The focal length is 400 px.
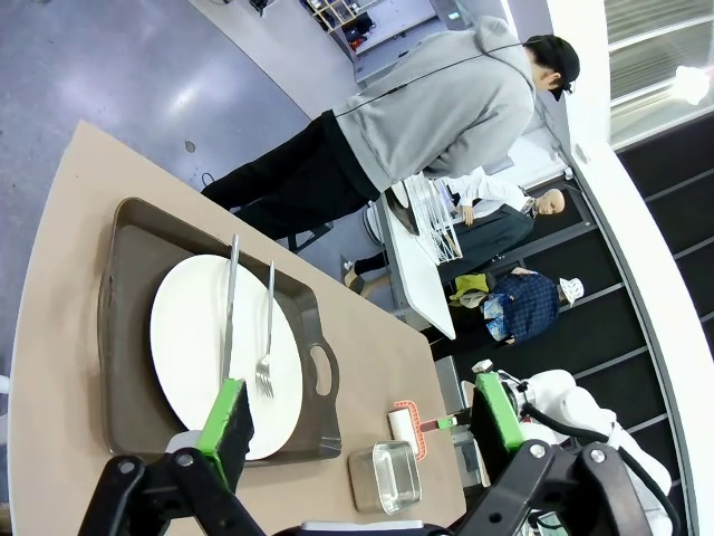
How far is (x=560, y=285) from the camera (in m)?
3.098

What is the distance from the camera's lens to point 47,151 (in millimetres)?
1062

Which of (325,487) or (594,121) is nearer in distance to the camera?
(325,487)

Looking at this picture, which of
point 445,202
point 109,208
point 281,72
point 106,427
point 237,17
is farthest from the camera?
point 281,72

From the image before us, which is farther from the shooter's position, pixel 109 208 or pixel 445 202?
pixel 445 202

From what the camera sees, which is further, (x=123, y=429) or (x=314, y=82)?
(x=314, y=82)

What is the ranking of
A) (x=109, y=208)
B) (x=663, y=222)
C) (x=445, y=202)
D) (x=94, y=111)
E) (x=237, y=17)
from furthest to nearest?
(x=663, y=222) > (x=237, y=17) > (x=445, y=202) > (x=94, y=111) > (x=109, y=208)

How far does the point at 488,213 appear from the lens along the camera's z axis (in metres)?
2.268

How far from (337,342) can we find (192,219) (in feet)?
1.195

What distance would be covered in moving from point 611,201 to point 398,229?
12.100ft

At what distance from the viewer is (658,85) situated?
3.360 metres

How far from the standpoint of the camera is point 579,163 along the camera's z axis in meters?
4.225

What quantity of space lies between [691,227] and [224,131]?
181.74 inches

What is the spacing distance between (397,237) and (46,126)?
138.1 centimetres

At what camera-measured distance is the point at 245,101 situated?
2442 mm

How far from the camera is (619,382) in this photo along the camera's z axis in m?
3.481

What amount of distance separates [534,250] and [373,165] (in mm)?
3803

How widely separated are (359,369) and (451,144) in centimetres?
67.0

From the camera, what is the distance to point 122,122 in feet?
4.671

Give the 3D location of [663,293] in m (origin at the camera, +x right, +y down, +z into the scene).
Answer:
(3.195, 0.198, 3.358)

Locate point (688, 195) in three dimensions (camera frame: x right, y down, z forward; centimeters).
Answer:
(378.2, -88.8, 342.5)

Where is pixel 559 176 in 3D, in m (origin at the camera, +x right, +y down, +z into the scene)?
(2.487, -1.188, 4.437)

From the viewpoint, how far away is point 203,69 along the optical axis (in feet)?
6.900
